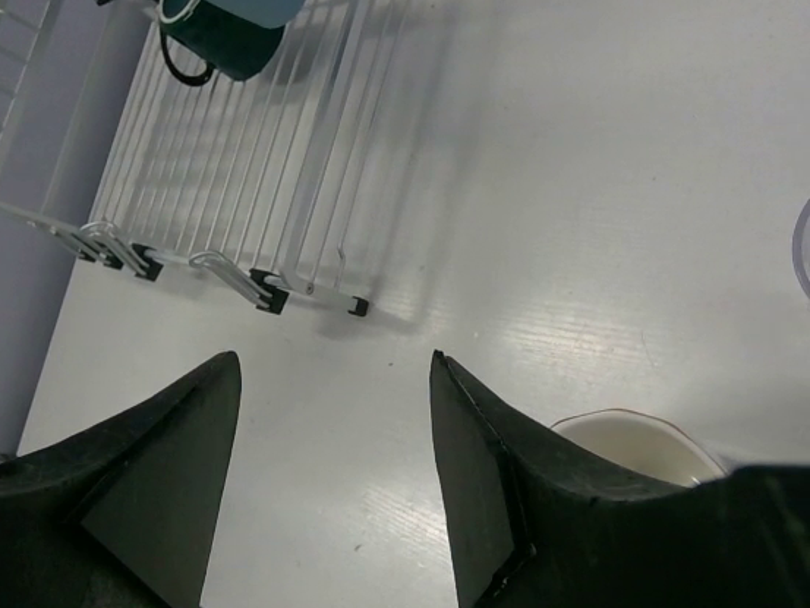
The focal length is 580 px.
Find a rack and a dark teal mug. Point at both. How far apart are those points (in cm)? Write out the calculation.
Rack: at (232, 180), depth ~ 61.1 cm
Dark teal mug: at (235, 49), depth ~ 52.0 cm
Gap across the image ~ 10.4 cm
Depth gap = 61.1 - 52.0 = 9.1 cm
Straight-line distance = sqrt(gap across the image**2 + depth gap**2) = sqrt(10.4**2 + 9.1**2) = 13.8 cm
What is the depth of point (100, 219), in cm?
76.2
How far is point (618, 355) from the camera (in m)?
0.340
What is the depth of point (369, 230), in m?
0.479
